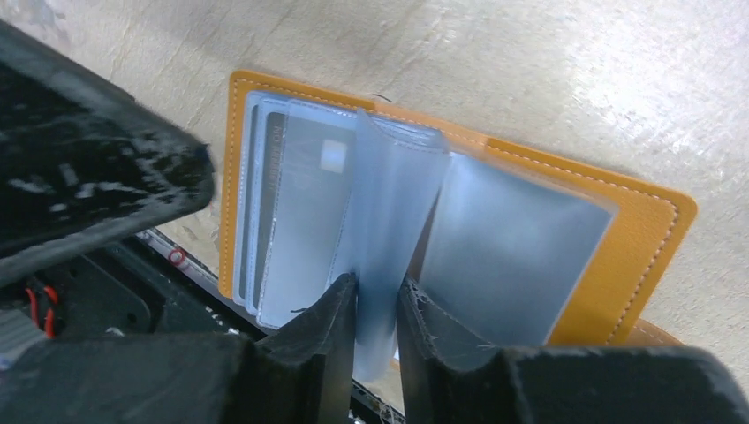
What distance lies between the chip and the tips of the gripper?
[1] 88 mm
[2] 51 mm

[2] 51 mm

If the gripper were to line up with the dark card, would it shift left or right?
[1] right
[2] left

[2] left

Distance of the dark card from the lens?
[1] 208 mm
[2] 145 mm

[2] 145 mm

